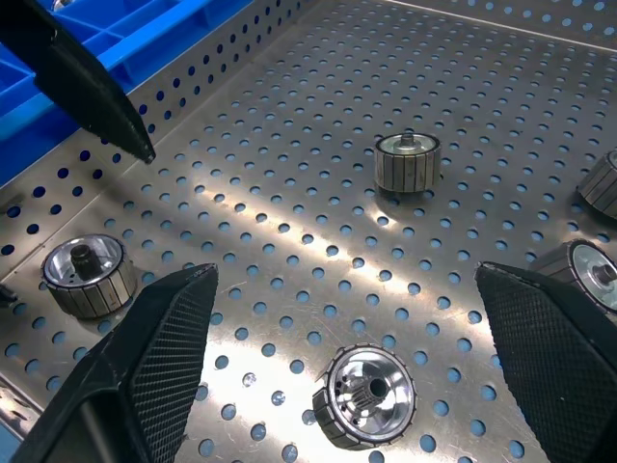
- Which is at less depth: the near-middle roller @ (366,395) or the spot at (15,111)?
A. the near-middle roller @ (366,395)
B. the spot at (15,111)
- A. the near-middle roller @ (366,395)
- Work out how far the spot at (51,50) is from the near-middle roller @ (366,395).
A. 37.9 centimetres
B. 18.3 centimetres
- B. 18.3 centimetres
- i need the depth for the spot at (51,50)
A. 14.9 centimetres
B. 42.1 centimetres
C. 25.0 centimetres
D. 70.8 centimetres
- A. 14.9 centimetres
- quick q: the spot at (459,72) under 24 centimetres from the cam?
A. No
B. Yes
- A. No
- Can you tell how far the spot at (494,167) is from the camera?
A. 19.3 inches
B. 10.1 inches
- B. 10.1 inches
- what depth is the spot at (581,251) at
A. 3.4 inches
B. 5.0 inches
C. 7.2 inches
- C. 7.2 inches
